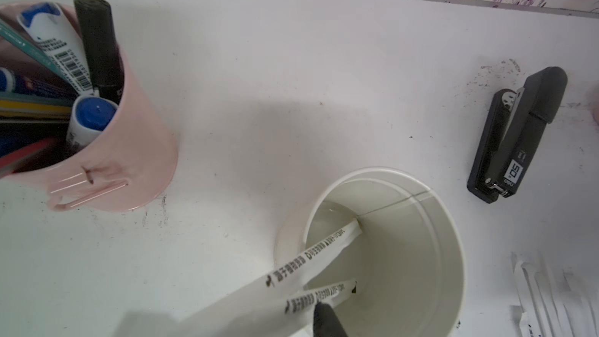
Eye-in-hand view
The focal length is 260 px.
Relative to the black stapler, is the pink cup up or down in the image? down
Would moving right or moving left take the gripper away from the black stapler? left
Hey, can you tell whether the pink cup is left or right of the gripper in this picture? left
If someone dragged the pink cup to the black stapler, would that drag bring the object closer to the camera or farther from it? farther
